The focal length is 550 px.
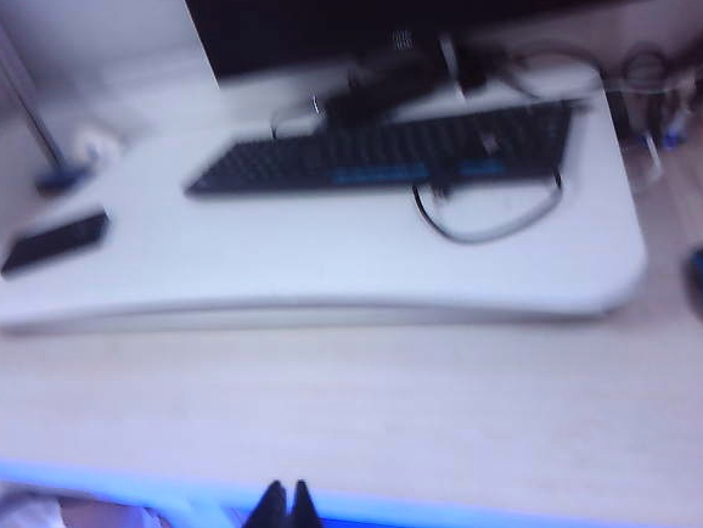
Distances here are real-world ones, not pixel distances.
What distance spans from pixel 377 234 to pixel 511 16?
0.306 metres

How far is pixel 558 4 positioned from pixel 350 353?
0.433 meters

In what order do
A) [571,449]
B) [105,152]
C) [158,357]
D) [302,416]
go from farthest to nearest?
1. [105,152]
2. [158,357]
3. [302,416]
4. [571,449]

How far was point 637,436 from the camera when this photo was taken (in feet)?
1.164

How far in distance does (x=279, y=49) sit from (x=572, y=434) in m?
0.583

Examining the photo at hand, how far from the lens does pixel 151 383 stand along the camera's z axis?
0.518 metres

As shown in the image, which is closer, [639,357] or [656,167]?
[639,357]

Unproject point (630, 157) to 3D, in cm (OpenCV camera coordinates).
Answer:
(29.6, -11.3, 59.6)

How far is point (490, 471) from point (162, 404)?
0.957 ft

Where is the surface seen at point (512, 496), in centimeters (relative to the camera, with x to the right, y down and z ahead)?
(10.0, 14.5, 34.4)

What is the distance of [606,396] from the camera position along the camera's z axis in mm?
383

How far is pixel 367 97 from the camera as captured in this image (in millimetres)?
757

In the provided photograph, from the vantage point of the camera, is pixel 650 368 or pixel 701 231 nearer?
pixel 650 368

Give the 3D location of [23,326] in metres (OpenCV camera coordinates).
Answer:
(-0.392, 0.075, 0.658)

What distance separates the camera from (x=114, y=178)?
0.830m

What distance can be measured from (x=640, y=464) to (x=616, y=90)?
1.483 ft

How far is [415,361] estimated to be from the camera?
0.454 meters

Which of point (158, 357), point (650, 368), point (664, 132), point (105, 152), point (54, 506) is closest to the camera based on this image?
point (650, 368)

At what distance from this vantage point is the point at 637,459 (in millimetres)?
342

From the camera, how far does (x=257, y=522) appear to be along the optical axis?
0.263 feet

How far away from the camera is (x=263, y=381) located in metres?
0.483

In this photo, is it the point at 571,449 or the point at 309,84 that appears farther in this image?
the point at 309,84

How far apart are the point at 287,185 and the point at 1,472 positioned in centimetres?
39.1
